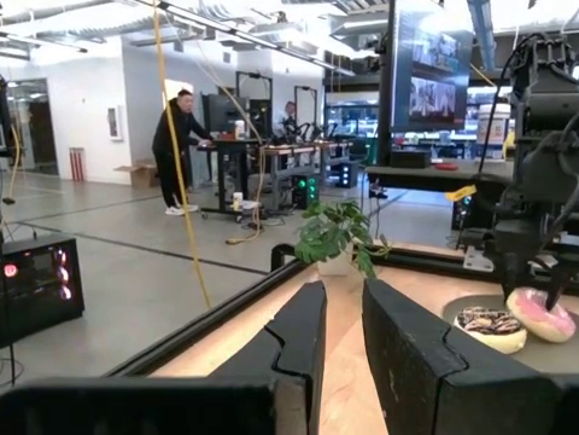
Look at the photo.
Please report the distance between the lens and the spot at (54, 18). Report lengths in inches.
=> About 210.5 inches from the camera.
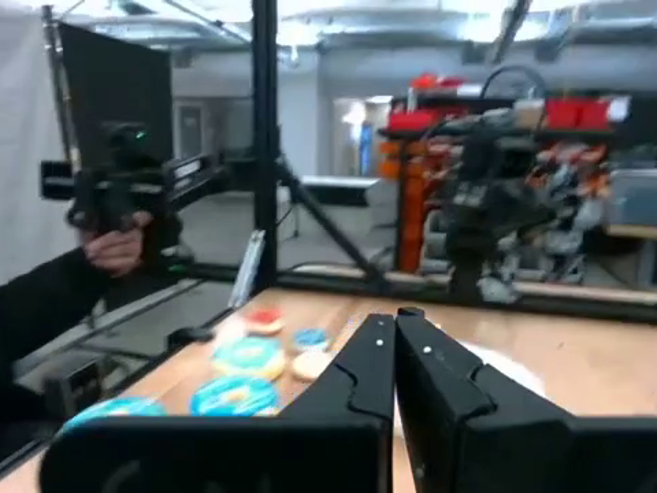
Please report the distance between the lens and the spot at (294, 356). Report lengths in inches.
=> About 22.3 inches from the camera.
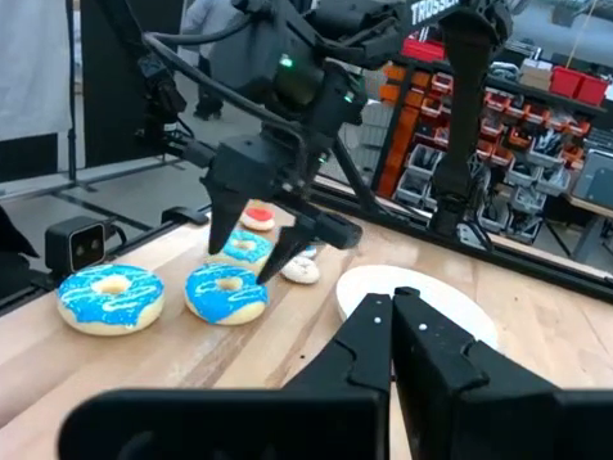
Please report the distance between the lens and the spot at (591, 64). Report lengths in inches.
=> About 146.7 inches from the camera.
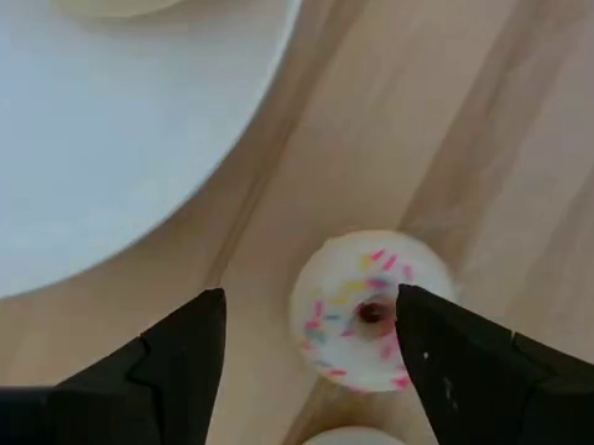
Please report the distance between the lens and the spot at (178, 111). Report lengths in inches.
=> About 4.2 inches from the camera.
